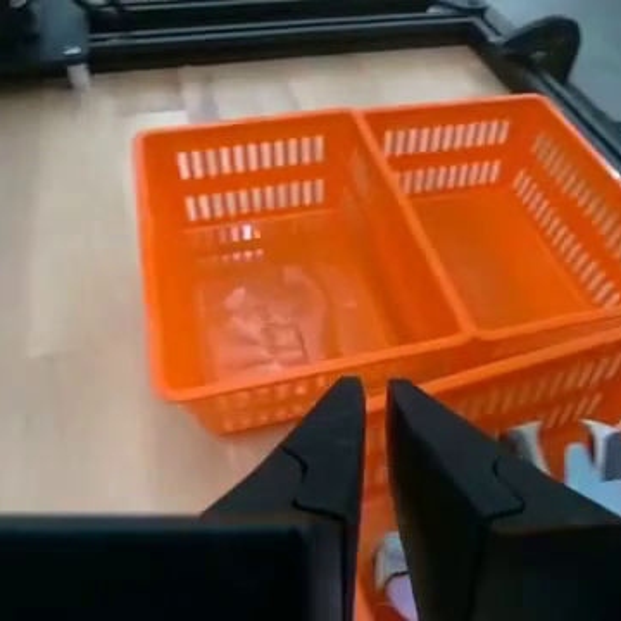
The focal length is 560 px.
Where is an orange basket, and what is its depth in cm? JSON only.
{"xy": [301, 295], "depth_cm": 28.2}
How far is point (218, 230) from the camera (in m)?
0.31
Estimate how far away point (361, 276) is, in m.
0.29
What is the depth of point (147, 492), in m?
0.22
